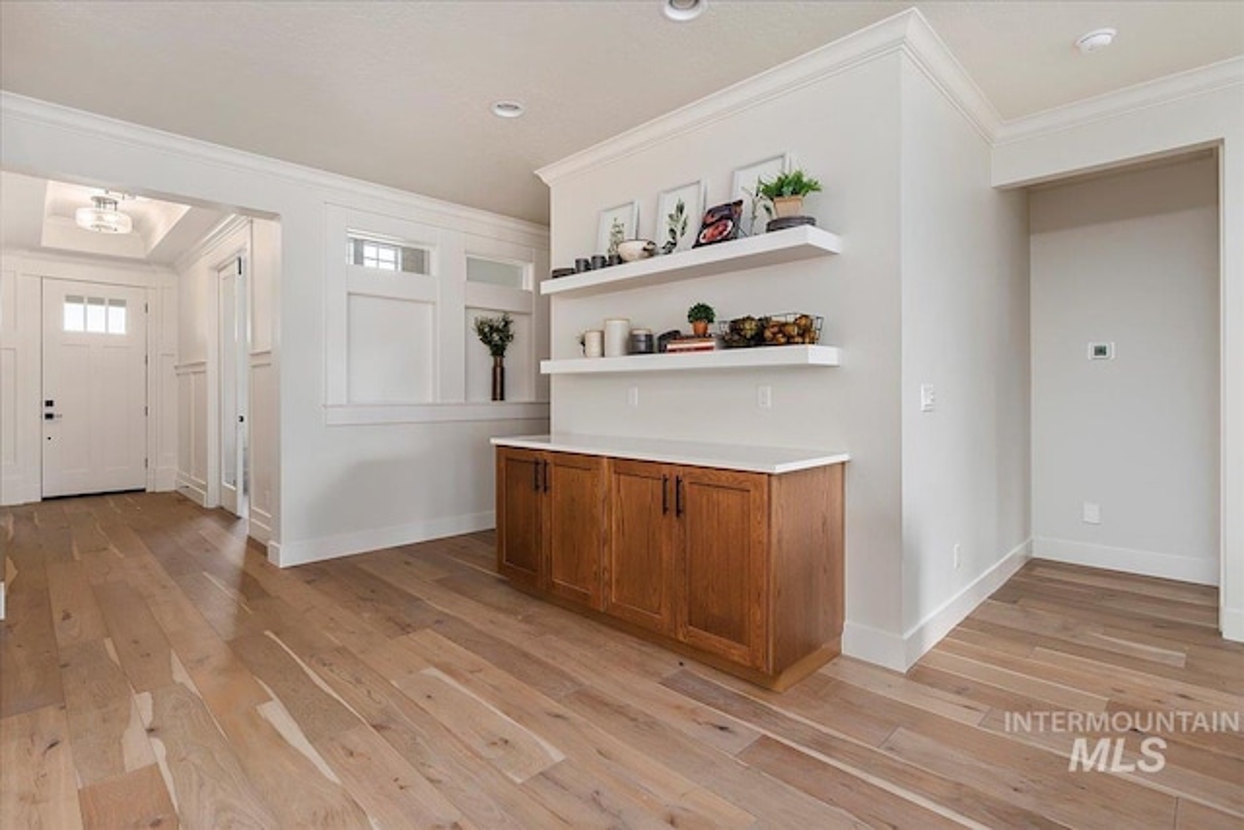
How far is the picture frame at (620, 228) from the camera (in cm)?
368.4
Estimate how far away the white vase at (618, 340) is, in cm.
345.5
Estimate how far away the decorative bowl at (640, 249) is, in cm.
331.1
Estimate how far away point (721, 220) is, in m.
2.968
